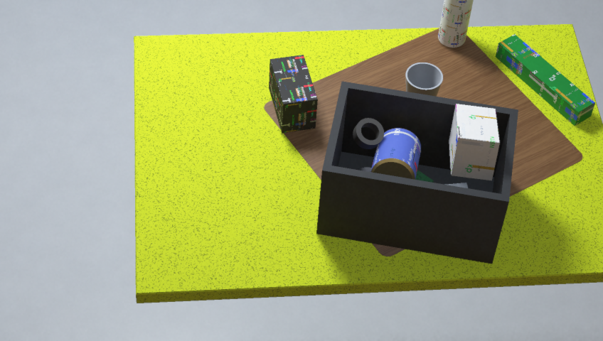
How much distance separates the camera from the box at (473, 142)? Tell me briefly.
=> About 2.11 m from the camera.
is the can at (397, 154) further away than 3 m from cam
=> No.
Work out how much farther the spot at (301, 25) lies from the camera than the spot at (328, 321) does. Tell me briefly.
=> Approximately 0.62 m.
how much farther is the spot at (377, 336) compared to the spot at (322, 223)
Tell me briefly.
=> Something like 0.85 m.
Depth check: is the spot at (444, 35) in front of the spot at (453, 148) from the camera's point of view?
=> No.
